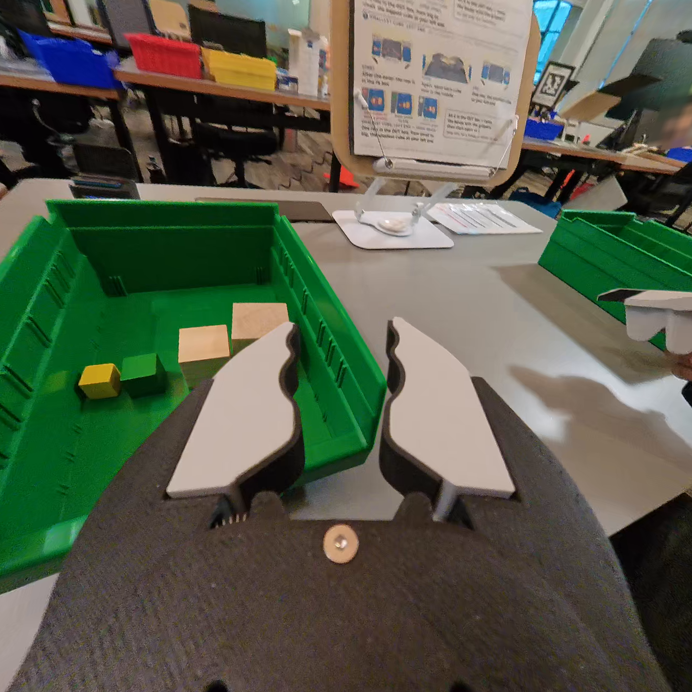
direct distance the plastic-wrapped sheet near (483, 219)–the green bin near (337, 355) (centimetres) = 71.5
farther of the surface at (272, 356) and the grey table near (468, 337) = grey table near (468, 337)
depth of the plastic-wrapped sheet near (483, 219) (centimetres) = 74.6
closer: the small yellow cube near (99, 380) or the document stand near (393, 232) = small yellow cube
